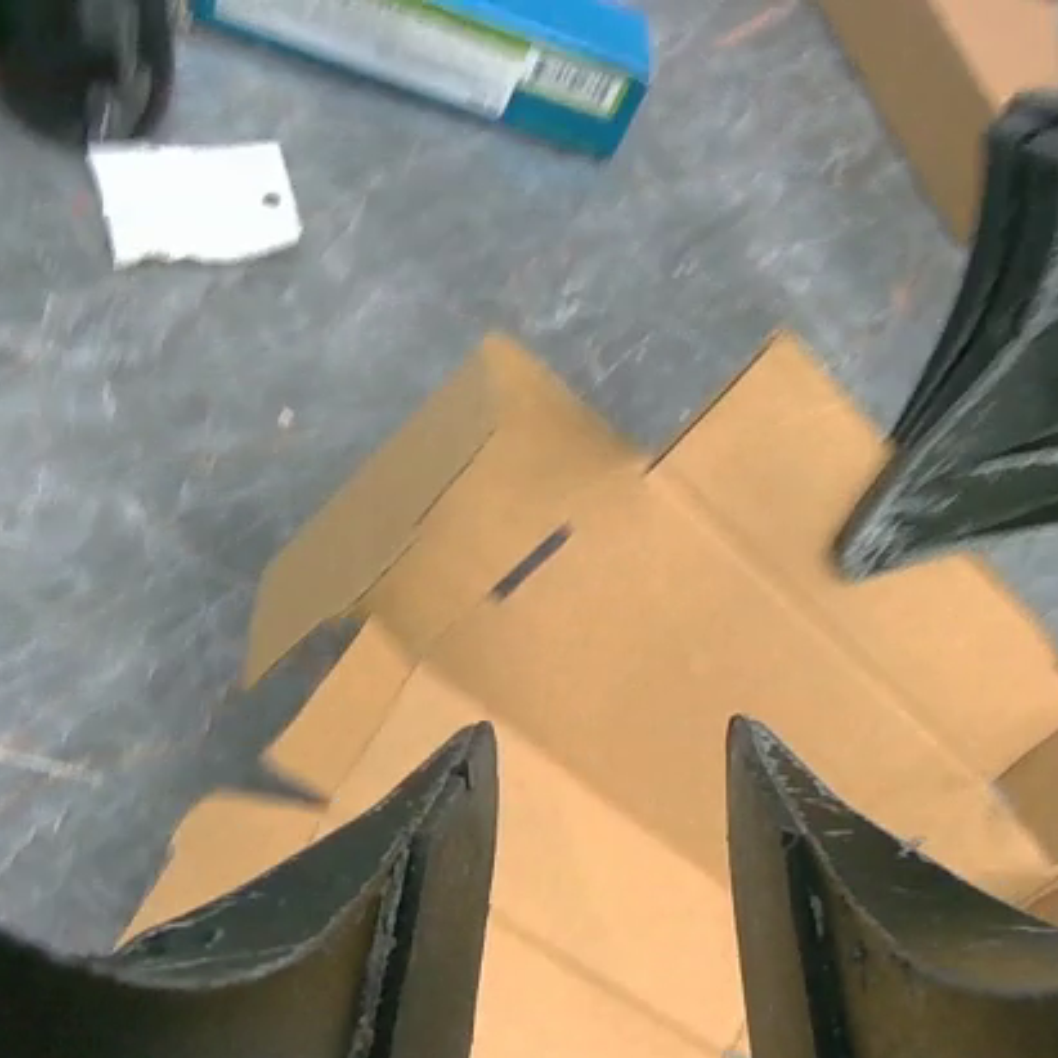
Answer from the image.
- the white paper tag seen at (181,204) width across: 0.068 metres
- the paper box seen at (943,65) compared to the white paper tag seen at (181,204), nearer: The white paper tag
